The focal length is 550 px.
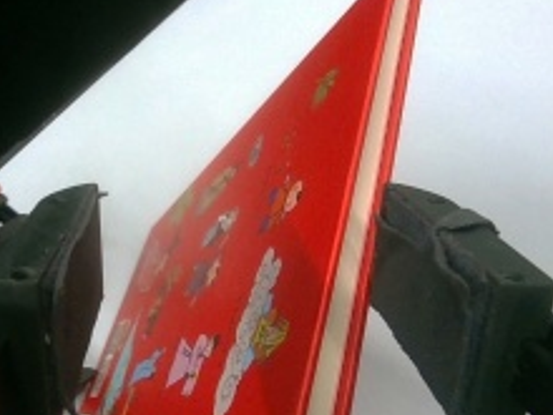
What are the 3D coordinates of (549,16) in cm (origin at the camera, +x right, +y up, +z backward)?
(17.0, 12.2, -37.2)

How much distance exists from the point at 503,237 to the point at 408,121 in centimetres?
9.4

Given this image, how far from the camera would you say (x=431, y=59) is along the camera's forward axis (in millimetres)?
378

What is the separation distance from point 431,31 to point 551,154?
0.126m

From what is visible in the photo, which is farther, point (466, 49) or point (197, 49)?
point (197, 49)

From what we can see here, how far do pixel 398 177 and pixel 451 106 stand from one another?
0.059 meters

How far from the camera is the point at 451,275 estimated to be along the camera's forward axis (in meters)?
0.080

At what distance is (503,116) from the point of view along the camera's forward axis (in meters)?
0.339

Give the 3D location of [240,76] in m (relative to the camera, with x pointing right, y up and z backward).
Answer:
(-0.029, 0.101, -0.420)

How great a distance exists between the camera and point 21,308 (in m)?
0.065

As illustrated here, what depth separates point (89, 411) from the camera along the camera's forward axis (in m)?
0.270

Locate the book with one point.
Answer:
[260,262]

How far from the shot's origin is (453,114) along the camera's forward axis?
1.145ft

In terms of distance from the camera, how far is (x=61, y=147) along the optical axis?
434 millimetres

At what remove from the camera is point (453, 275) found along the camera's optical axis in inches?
3.16

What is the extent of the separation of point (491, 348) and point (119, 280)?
30.2 cm

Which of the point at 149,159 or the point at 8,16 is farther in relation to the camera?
the point at 8,16

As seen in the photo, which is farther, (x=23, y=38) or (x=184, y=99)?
(x=23, y=38)
